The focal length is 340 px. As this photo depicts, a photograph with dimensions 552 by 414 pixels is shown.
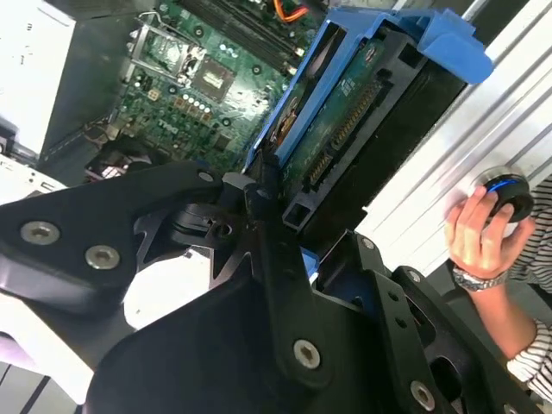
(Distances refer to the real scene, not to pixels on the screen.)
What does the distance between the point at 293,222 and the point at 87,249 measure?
7.3 centimetres

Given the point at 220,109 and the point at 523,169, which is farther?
the point at 523,169

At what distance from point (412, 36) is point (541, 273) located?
0.789m

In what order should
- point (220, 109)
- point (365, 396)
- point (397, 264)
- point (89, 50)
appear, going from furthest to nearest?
point (397, 264), point (220, 109), point (89, 50), point (365, 396)

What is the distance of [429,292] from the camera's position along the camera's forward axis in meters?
0.110

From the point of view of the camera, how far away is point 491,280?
51.3 cm

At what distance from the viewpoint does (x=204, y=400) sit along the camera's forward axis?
56 mm

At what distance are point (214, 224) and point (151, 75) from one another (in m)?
0.361

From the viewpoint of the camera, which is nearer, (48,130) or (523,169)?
(48,130)

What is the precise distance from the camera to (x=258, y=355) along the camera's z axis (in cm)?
6.5

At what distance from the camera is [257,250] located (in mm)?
86

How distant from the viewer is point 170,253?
0.333 feet

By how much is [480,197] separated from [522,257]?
1.176 ft

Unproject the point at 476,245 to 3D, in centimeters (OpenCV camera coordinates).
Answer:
(26.8, 5.3, 45.1)

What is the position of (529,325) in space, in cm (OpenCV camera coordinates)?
(45.9, 21.7, 61.0)

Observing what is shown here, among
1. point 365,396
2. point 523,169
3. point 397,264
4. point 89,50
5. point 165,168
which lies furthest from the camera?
point 397,264

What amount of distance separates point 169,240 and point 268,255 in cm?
3.5

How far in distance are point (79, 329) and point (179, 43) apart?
1.270ft

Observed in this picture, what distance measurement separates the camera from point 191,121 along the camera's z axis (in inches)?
17.08

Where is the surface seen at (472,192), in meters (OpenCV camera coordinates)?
(0.281, -0.018, 0.483)

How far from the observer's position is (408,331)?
82mm

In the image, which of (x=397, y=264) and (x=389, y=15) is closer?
(x=389, y=15)

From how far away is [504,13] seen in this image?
220mm
